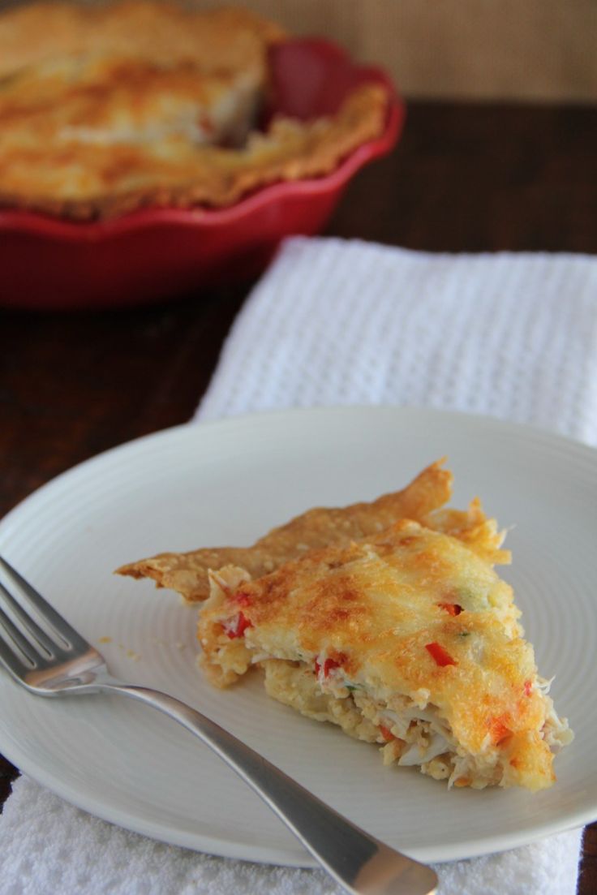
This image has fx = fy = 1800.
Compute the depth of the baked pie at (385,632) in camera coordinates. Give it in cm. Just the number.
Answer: 47.8
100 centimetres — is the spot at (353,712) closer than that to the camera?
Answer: Yes.
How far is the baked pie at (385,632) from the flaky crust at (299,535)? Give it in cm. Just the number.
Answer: 7.9
